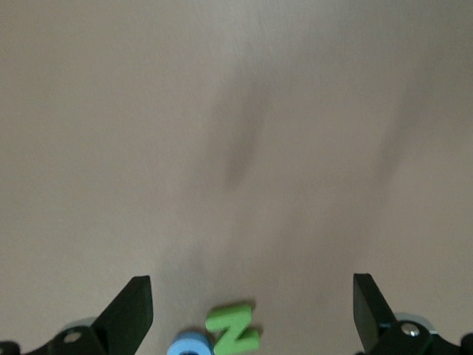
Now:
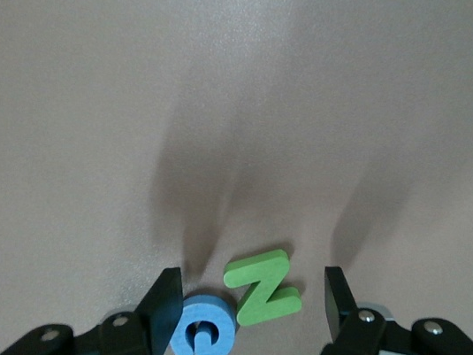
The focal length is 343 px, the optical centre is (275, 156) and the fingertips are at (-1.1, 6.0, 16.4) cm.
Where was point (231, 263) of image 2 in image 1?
[211, 312]
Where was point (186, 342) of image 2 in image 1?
out of view
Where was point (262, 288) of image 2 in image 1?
[231, 331]
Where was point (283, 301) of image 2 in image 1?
[246, 341]
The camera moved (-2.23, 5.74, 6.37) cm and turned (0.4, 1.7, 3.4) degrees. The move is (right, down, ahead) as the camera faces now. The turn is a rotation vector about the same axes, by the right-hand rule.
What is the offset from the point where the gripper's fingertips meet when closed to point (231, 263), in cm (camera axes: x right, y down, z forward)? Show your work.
Match in image 1: (211, 312)
Lens distortion: small
With the camera's turn undone = (211, 312) rotated by (-0.4, -1.7, -3.4) degrees = (210, 320)
Parallax in y = 320 - 263 = 57 px
Pixels from centre = 320 - 156 = 164 px
Depth = (focal length * move down - pixels from centre * move ahead) / parallax = (343 * 5.74 - 164 * 6.37) / 57 = (1968.82 - 1044.68) / 57 = 924.14 / 57 = 16.2 cm
Right of the camera = (x - centre x) * depth / focal length = (231 - 275) * 16.2 / 343 = -2.1 cm
Down from the camera = (y - centre y) * depth / focal length = (263 - 156) * 16.2 / 343 = 5.1 cm
From the fingertips = (right, down, depth) - fingertips = (-2.1, 5.1, 16.2) - (-1.1, 6.0, 16.4) = (-1.0, -0.9, -0.2) cm
Between the fingers? yes
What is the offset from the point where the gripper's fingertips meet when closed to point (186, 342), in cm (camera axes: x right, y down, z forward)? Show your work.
Match in image 1: out of view, so can't triangulate
Depth: about 16.3 cm
Right of the camera = (x - centre x) * depth / focal length = (186 - 275) * 16.3 / 343 = -4.2 cm
Down from the camera = (y - centre y) * depth / focal length = (342 - 156) * 16.3 / 343 = 8.8 cm
From the fingertips = (right, down, depth) - fingertips = (-4.2, 8.8, 16.3) - (-1.1, 6.0, 16.4) = (-3.1, 2.8, -0.1) cm
Between the fingers? no
